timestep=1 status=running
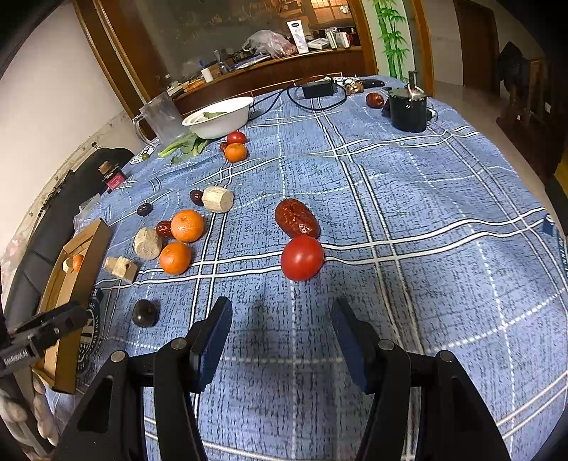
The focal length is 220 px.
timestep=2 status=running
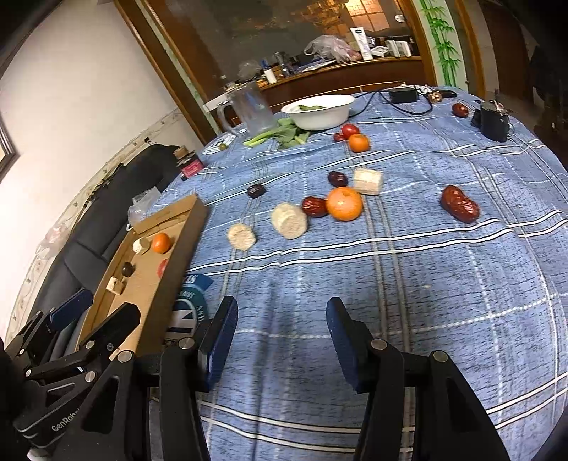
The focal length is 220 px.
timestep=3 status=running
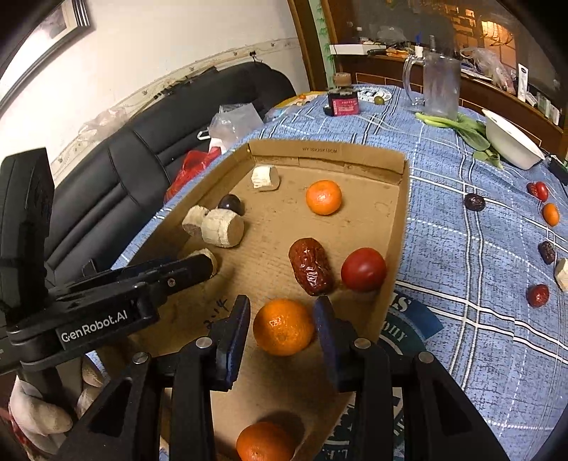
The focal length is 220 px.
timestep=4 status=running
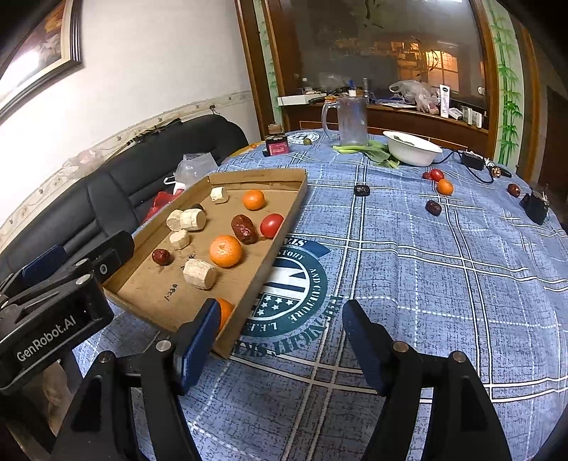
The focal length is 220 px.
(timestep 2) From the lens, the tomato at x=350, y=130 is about 310 millimeters away.
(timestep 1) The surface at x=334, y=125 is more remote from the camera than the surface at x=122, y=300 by 87 millimeters.
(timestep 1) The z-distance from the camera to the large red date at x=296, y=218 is 169 millimeters.
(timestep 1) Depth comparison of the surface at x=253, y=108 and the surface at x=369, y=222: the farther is the surface at x=253, y=108.
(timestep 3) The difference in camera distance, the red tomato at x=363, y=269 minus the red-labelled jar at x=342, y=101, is -184 millimeters.
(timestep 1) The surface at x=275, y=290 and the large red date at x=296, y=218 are 57 millimeters apart.
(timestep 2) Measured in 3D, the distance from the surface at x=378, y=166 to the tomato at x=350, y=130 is 102 millimeters.
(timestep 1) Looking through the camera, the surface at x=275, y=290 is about 160 millimeters away.
